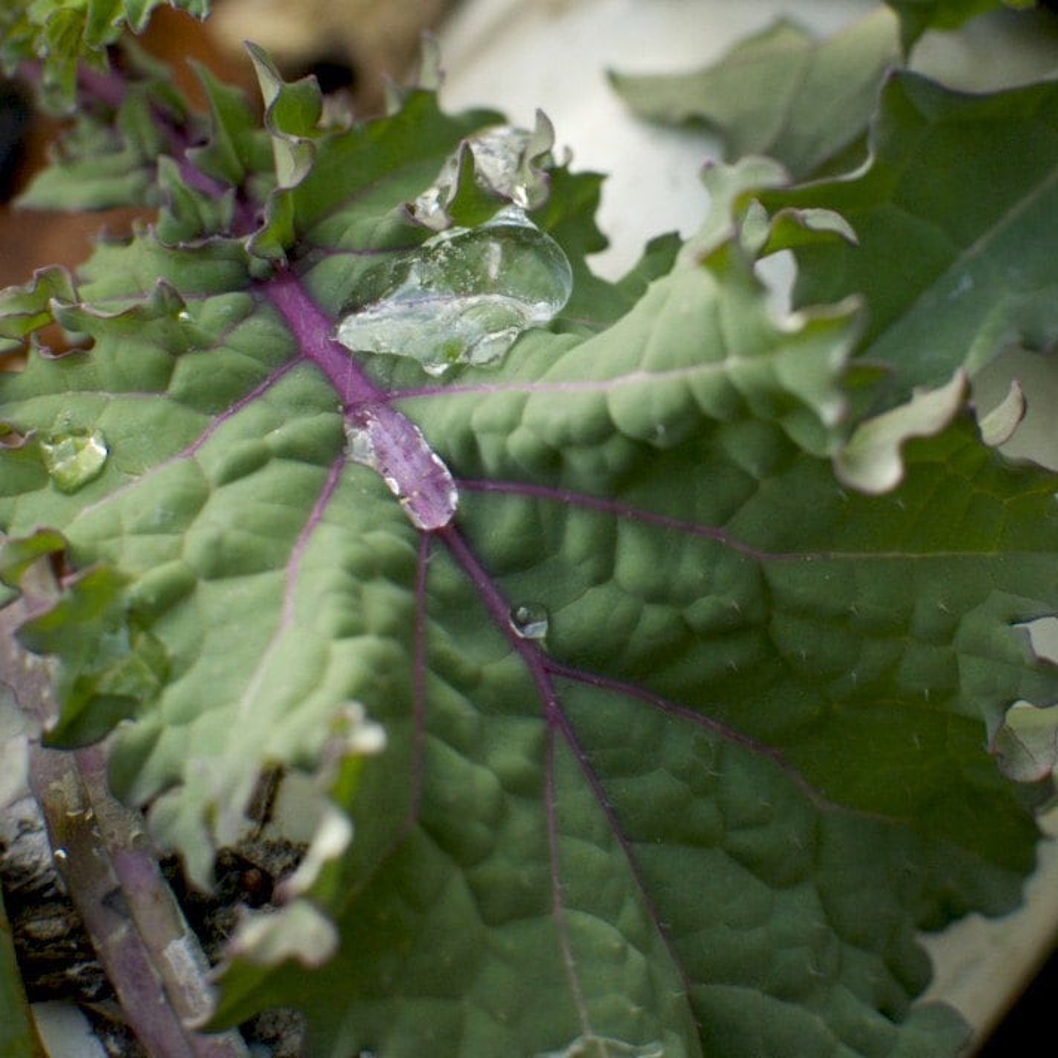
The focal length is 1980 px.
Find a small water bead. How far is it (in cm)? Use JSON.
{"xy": [459, 296], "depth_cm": 13.2}
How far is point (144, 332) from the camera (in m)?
0.126
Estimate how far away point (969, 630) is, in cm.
12.4
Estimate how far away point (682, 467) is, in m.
0.120
